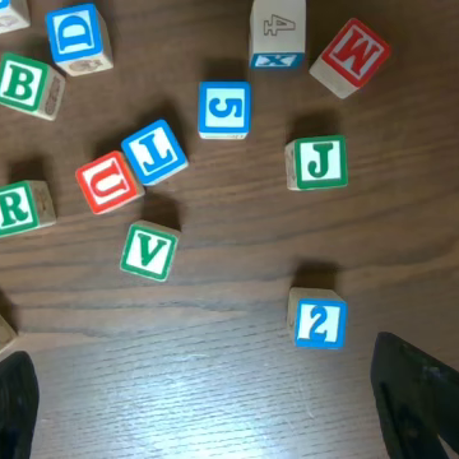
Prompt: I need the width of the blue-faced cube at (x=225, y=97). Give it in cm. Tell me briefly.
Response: Edge to edge, the blue-faced cube at (x=225, y=97) spans 3.0 cm.

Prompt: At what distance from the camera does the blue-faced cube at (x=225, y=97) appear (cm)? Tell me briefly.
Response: Seen from the camera, the blue-faced cube at (x=225, y=97) lies at a depth of 24.2 cm.

